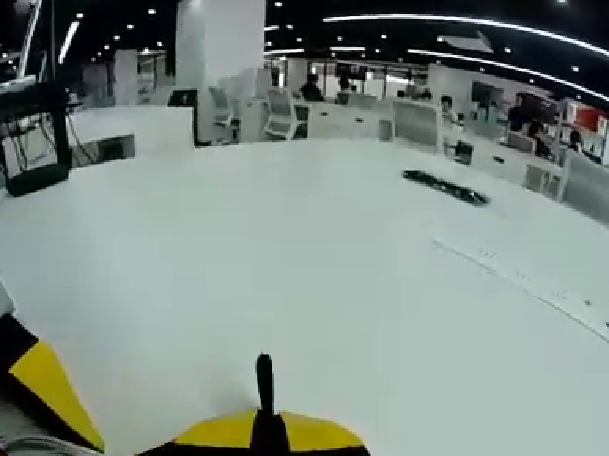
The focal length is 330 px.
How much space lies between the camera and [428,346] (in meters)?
0.169

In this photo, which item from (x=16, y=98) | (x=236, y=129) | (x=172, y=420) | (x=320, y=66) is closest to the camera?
(x=172, y=420)

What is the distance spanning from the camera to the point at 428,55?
16.546 feet

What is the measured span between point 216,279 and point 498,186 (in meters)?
0.651

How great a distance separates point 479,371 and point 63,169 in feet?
1.888

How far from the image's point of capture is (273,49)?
529.2 centimetres

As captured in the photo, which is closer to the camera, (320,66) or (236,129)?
(236,129)

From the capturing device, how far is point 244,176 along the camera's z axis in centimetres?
45.2

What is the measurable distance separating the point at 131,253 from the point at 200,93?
4.718 m

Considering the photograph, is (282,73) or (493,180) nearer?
(493,180)

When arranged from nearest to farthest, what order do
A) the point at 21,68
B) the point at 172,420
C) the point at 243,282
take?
the point at 172,420 < the point at 243,282 < the point at 21,68

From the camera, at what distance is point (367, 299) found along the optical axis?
206 millimetres

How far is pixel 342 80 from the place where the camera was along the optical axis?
15.955 ft

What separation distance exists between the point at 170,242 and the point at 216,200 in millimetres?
108

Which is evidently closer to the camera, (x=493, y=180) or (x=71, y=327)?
(x=71, y=327)

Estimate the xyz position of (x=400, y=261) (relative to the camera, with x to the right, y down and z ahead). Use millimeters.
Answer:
(78, 26, 260)

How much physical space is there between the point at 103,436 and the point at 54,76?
781mm

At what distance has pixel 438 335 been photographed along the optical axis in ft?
0.584

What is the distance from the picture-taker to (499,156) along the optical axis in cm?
189.7

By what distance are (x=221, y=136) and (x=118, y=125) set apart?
2611 mm

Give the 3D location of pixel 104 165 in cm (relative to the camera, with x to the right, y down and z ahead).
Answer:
(-34.2, -11.9, 49.9)

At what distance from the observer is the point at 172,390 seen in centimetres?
12.4

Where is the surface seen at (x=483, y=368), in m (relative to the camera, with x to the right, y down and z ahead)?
(0.102, 0.074, 0.154)
